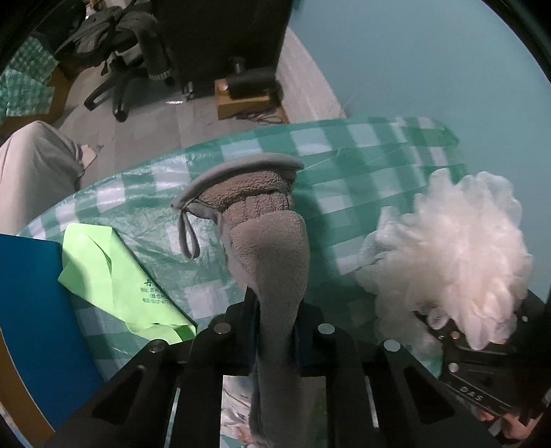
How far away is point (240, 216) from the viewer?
11.1 cm

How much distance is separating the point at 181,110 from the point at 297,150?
39.72 inches

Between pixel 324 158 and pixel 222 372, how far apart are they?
21.0cm

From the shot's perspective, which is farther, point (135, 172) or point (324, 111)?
point (324, 111)

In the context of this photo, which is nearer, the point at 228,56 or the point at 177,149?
the point at 228,56

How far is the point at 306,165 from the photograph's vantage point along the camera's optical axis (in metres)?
0.21

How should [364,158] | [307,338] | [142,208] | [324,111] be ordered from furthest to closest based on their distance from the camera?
[324,111] → [364,158] → [142,208] → [307,338]

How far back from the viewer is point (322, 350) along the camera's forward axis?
0.07 metres

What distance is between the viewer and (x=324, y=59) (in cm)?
53.0

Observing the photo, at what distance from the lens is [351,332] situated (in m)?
0.20

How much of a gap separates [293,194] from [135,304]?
0.18 m

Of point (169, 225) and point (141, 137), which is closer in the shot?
point (169, 225)

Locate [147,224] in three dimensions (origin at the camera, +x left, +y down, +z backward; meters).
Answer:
(0.121, 0.000, -0.181)

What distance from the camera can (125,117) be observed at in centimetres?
86.6

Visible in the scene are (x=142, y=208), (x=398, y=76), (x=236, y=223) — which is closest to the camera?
(x=236, y=223)

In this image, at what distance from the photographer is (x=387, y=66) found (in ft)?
1.11

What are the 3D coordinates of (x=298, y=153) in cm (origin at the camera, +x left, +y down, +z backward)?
(-2.4, -7.3, -21.4)

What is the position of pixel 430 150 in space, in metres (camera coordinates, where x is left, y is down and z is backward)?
(-0.231, -0.111, -0.251)

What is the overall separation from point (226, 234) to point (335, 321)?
150 millimetres

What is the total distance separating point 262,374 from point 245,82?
99.9cm

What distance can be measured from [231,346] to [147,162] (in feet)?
0.64

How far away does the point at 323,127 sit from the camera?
223 millimetres

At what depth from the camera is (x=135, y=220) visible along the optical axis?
17.9 cm
